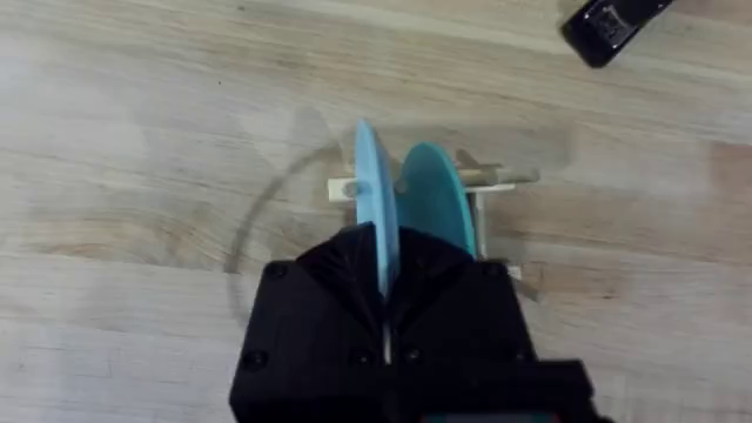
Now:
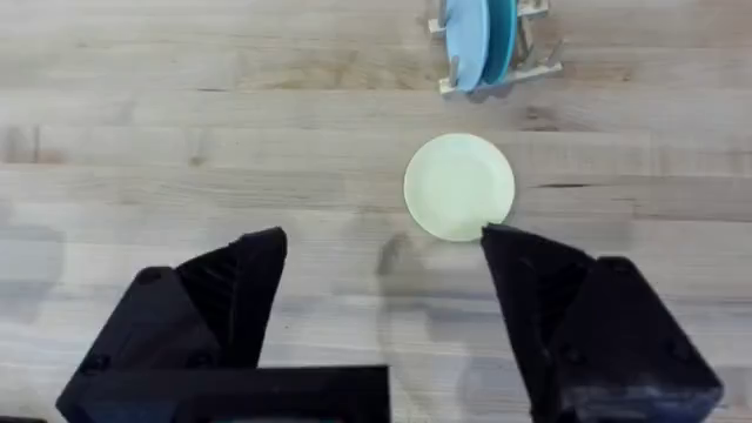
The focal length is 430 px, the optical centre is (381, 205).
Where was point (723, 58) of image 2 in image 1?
[729, 279]
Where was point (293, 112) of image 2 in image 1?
[87, 298]
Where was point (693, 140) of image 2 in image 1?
[676, 390]
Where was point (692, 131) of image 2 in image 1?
[677, 377]
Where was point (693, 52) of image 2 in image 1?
[696, 266]
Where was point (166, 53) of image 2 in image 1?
out of view
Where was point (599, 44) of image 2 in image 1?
[581, 239]
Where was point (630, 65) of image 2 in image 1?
[616, 275]
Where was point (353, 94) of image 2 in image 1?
[197, 278]
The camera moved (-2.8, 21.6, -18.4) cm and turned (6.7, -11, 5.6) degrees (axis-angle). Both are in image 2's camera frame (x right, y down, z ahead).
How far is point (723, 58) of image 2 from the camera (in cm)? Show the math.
Same point in image 1: (729, 279)
Lens distortion: small
Corrected for the turn = (729, 279) rotated by (-6.7, 11, -5.6) degrees = (916, 306)
Parallax in y = 306 - 58 = 248 px
Pixels from centre = 306 - 205 = 101 px
Depth = (focal length * move down - pixels from centre * move ahead) / parallax = (430 * 21.6 - 101 * (-18.4)) / 248 = (9288 - (-1858.4)) / 248 = 11146.4 / 248 = 44.9 cm
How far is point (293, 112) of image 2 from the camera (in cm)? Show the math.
Same point in image 1: (87, 298)
Lens distortion: small
Corrected for the turn = (87, 298) rotated by (-6.7, 11, -5.6) degrees = (199, 363)
Parallax in y = 363 - 112 = 251 px
Pixels from centre = 363 - 205 = 158 px
Depth = (focal length * move down - pixels from centre * move ahead) / parallax = (430 * 21.6 - 158 * (-18.4)) / 251 = (9288 - (-2907.2)) / 251 = 12195.2 / 251 = 48.6 cm
